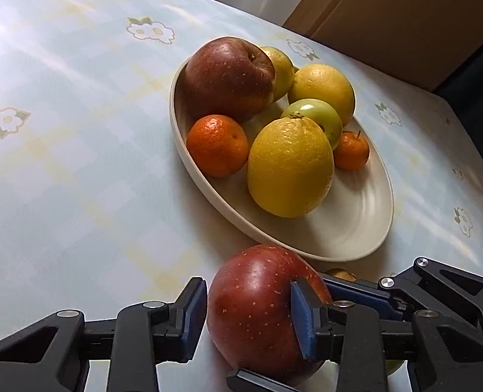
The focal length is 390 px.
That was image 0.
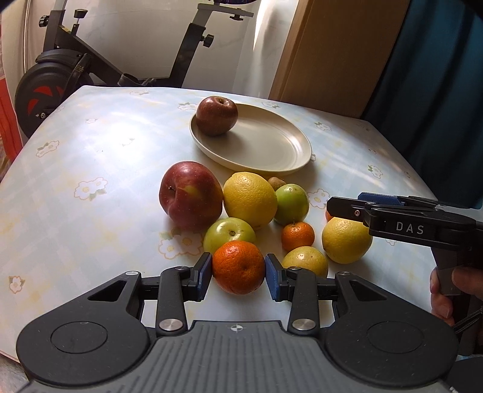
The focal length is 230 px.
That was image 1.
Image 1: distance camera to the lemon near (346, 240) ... 0.210 m
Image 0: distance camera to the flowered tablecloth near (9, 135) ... 0.194 m
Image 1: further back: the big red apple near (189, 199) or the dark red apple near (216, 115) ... the dark red apple
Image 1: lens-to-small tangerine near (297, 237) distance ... 0.219 m
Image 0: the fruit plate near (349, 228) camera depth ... 0.287 m
